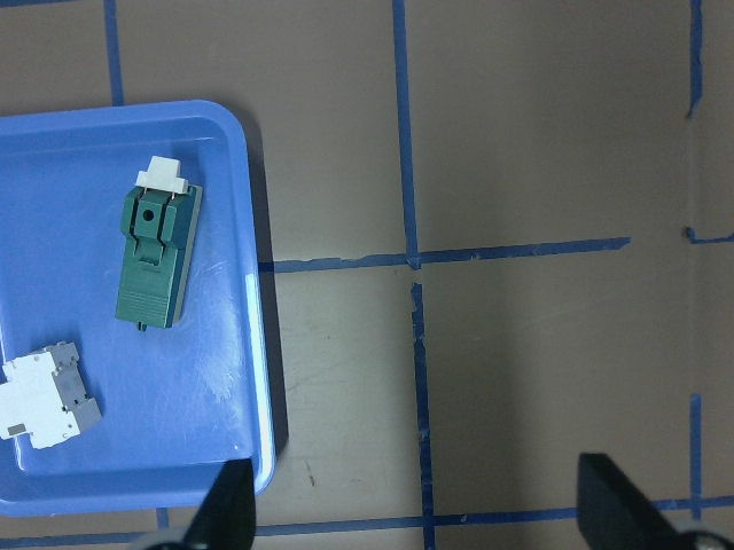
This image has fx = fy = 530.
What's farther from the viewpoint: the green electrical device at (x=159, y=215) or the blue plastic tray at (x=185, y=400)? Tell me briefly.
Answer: The blue plastic tray is the farther one.
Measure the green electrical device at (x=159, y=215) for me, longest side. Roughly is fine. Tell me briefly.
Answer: Best guess, 6 in.
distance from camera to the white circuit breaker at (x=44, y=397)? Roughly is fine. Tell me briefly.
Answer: 17 in.
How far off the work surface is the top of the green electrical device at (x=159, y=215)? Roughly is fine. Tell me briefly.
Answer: It reaches 2 in.
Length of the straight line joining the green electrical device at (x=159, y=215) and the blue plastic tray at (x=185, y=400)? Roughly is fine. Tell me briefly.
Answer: Estimated: 7 in.
